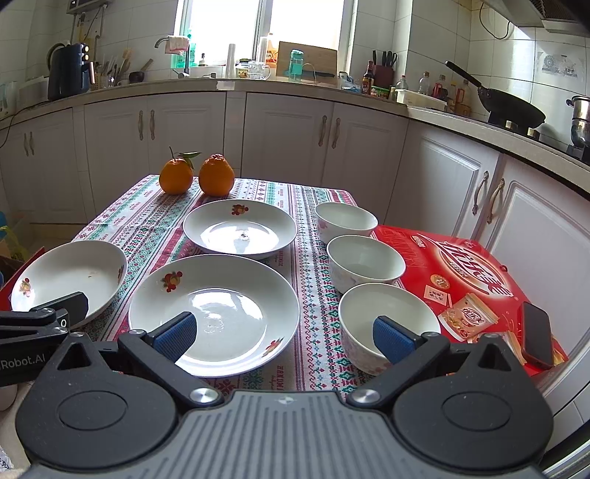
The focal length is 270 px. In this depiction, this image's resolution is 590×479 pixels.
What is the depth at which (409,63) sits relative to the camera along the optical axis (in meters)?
1.123

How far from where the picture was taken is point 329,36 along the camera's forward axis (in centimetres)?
131.9

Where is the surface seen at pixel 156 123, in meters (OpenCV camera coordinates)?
(-0.580, -0.586, 1.042)

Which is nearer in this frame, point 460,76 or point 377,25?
point 460,76

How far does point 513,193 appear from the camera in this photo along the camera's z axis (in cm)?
54.6

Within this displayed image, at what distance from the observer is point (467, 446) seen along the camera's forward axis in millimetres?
34

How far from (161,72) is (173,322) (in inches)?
69.62

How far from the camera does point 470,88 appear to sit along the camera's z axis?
1.108m

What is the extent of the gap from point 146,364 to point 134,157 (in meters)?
1.352

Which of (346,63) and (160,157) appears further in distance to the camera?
(346,63)

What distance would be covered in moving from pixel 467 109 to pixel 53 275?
1839mm

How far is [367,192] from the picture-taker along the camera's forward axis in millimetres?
1298

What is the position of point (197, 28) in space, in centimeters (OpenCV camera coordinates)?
(-55.4, -140.7, 122.2)

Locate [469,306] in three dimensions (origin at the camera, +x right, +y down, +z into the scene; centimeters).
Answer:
(30.7, 8.9, 38.0)

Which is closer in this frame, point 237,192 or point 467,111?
point 237,192

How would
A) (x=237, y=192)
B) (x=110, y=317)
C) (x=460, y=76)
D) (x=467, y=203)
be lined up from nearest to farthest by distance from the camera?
1. (x=110, y=317)
2. (x=237, y=192)
3. (x=467, y=203)
4. (x=460, y=76)

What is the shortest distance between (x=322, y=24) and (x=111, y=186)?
5.190ft

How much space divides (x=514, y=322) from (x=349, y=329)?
349 millimetres

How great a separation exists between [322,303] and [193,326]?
0.236 metres

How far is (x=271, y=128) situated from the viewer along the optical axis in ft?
3.642

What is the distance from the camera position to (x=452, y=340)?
0.319m

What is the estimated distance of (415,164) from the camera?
3.517 ft

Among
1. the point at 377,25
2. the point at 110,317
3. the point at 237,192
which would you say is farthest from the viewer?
the point at 377,25
